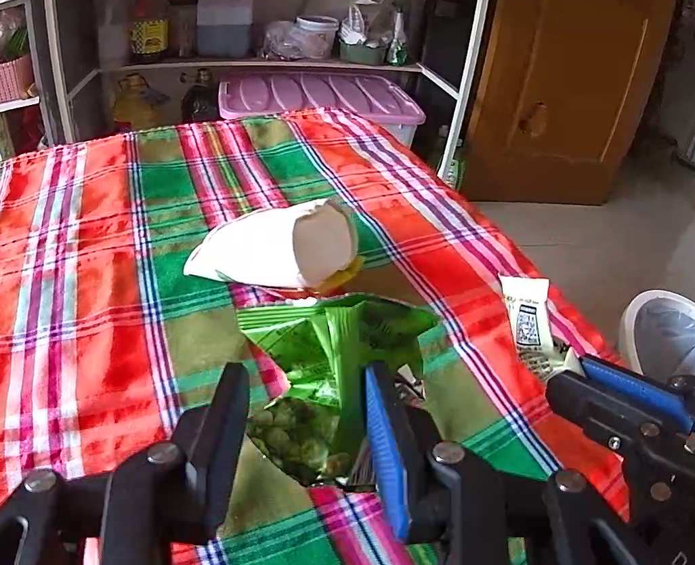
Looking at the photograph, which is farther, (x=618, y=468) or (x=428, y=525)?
(x=618, y=468)

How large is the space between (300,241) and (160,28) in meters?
1.080

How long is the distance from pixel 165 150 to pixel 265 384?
10.14 inches

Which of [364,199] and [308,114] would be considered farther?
[308,114]

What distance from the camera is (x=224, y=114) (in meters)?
0.893

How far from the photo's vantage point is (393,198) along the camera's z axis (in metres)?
0.333

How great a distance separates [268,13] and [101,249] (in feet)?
3.755

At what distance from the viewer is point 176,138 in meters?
0.360

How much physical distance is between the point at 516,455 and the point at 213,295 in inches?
7.45

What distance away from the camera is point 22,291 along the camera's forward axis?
0.205m

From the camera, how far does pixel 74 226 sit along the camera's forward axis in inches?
9.97

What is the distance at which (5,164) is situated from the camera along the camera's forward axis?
29.6 centimetres

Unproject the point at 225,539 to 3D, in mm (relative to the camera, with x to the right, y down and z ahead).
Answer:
(-46, 105, 140)

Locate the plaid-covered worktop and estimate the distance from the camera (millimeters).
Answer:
(5, 342), 178 millimeters

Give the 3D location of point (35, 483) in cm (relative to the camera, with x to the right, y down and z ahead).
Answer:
(-6.0, 4.1, 5.8)

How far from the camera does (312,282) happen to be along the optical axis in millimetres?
201

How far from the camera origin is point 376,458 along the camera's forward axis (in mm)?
97
